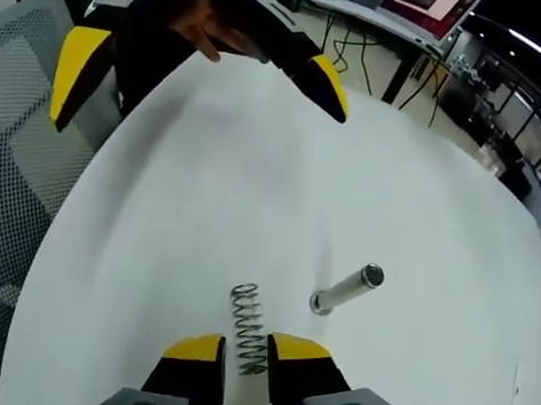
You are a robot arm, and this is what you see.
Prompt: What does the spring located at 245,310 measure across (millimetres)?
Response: 17 millimetres.

